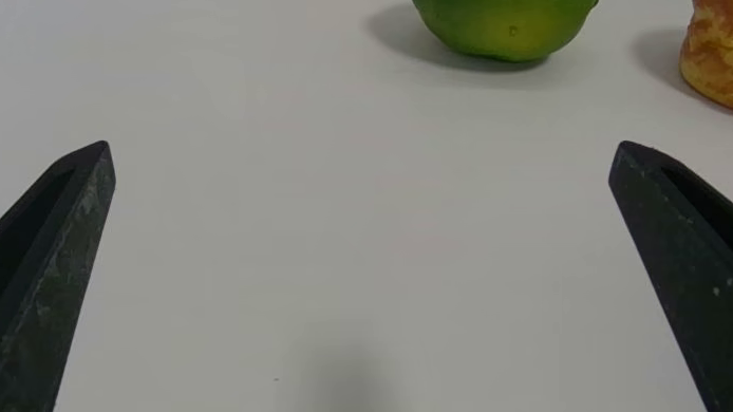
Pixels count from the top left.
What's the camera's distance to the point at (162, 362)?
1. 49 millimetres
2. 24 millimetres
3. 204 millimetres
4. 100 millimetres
3.
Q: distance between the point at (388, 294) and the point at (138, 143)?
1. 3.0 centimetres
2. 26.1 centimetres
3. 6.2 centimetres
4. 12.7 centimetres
4.
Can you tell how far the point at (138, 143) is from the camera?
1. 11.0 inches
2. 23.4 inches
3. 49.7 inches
1.
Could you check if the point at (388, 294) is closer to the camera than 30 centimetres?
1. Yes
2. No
1.
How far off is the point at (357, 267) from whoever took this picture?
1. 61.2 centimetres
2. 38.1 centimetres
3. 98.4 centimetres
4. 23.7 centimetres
4.
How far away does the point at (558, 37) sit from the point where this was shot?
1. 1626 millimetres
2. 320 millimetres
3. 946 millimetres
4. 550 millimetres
2.
